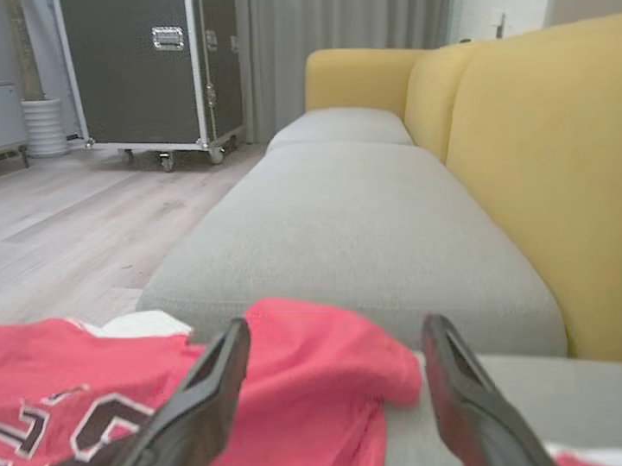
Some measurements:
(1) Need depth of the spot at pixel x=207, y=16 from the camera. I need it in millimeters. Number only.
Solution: 2543
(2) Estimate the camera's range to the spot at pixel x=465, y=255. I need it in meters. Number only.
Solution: 0.598
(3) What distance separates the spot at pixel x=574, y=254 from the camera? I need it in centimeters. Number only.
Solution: 54.4
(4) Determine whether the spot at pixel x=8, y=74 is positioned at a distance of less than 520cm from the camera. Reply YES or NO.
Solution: YES.
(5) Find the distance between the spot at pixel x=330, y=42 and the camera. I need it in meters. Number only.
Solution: 3.316
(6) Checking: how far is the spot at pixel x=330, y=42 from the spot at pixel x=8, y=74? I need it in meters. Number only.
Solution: 2.178
